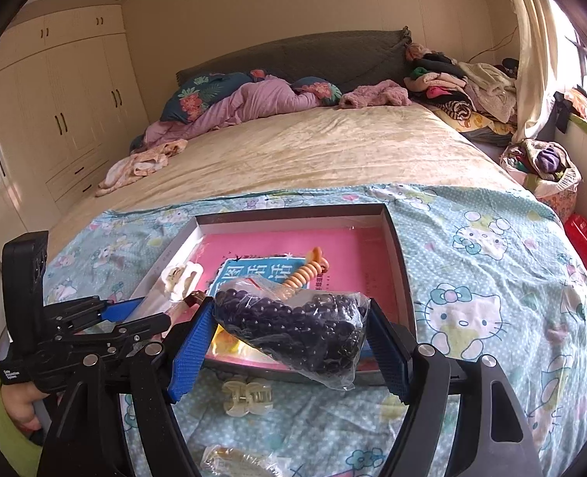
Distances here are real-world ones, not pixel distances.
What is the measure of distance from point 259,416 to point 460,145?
0.804 m

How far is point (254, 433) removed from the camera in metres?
0.146

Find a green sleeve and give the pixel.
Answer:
[5, 416]

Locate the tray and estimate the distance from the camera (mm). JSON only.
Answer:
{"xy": [402, 266], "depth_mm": 214}

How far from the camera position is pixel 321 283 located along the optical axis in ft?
0.835

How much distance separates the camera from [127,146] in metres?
2.022

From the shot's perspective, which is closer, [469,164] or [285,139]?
[469,164]

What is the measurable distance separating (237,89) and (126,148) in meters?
1.656

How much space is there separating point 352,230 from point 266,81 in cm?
138.3

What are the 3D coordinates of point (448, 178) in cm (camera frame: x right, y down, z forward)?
(32.8, -12.7, 41.3)

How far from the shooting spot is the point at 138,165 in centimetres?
89.6

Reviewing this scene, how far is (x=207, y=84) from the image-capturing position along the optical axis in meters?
1.204

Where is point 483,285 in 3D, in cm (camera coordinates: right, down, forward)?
(21.5, 5.3, 20.0)

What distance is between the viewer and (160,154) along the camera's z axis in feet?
3.208

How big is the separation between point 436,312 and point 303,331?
0.571 feet

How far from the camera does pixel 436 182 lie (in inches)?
15.84

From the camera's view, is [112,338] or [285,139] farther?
[285,139]

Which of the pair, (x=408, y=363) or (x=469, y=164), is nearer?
(x=408, y=363)

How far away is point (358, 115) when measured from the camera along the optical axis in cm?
95.7
